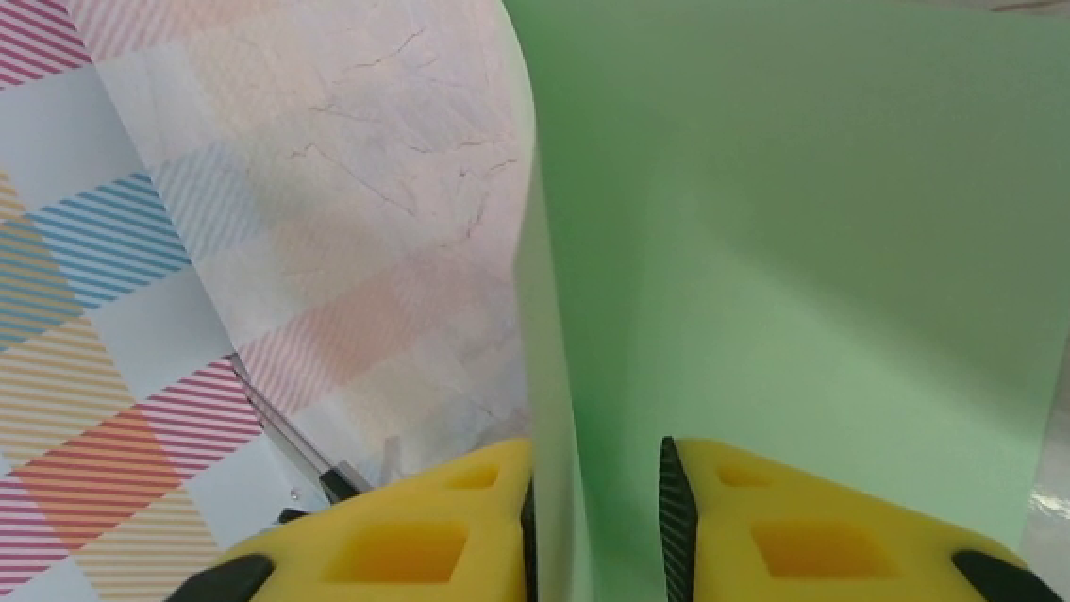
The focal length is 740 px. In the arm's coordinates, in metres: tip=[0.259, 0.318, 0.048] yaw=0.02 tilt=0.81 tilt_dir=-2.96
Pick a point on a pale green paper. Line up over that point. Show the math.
Pale green paper: at (823, 202)
Going straight down, the gripper lands at: (783, 324)
Offset right in the picture ≈ 0.002 m
Offset up in the picture ≈ 0.025 m
Picture right, in the arm's axes = (cos(yaw), sin(yaw)) = (cos(0.02), sin(0.02)) = (1.000, 0.020)
Picture up, in the arm's axes = (-sin(yaw), cos(yaw)) = (-0.020, 1.000)
Move = offset right × picture right + offset up × picture up = 0.002 × (1.000, 0.020) + 0.025 × (-0.020, 1.000) = (0.002, 0.025) m
Goal = tip + move = (0.259, 0.318) + (0.002, 0.025) = (0.261, 0.343) m
Length of the move = √(0.002² + 0.025²) = 0.025 m
Lined up before moving (within 0.02 m)? 0.025 ≥ 0.02, so no
